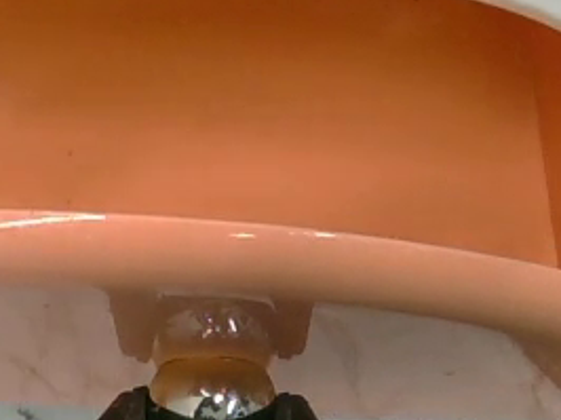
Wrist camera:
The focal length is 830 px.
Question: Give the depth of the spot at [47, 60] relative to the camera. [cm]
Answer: Close to 18.0 centimetres.

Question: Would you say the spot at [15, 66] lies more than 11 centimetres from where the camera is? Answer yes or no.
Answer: Yes.

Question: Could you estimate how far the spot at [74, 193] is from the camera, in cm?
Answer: Maybe 17.1 centimetres.

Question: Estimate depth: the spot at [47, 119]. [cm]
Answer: About 17.5 centimetres.

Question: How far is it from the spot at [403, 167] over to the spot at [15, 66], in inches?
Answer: The distance is about 3.5 inches.

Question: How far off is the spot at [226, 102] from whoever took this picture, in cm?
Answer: The spot at [226, 102] sits about 18.6 centimetres away.

